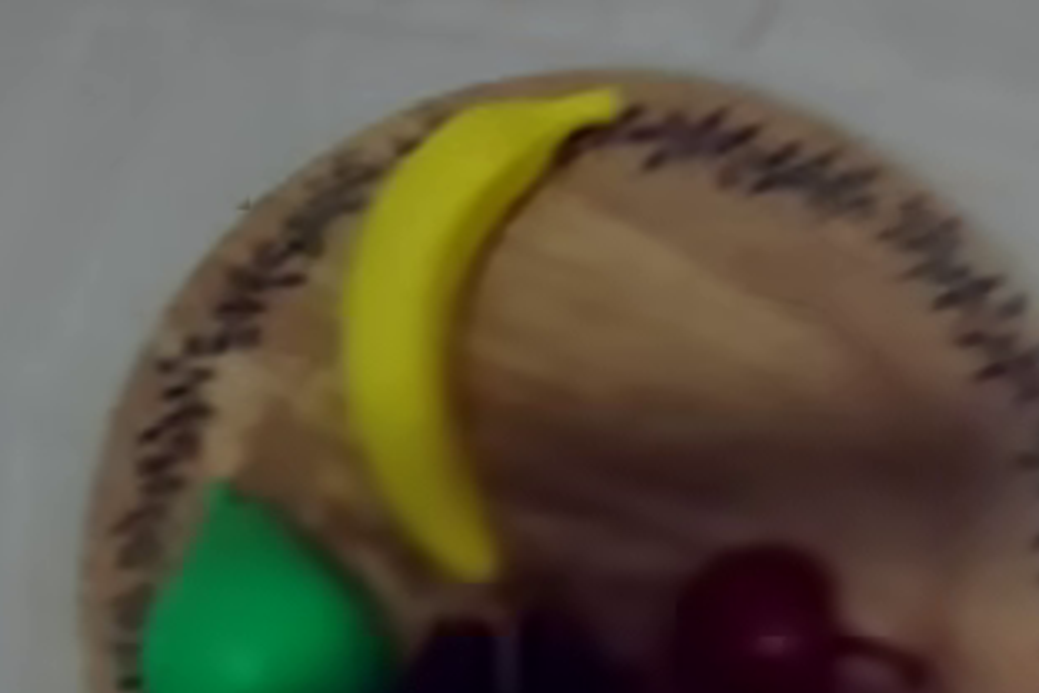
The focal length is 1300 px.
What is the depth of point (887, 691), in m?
0.341
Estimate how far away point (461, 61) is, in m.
0.416
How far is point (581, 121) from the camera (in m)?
0.379
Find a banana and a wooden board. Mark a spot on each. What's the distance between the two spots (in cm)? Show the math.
Banana: pixel (474, 168), depth ≈ 36.5 cm
Wooden board: pixel (760, 364), depth ≈ 37.0 cm
Gap across the image ≈ 9.9 cm
Depth gap = 37.0 - 36.5 = 0.5 cm
Distance = √(gap across the image² + depth gap²) = √(9.9² + 0.5²) = 9.9 cm
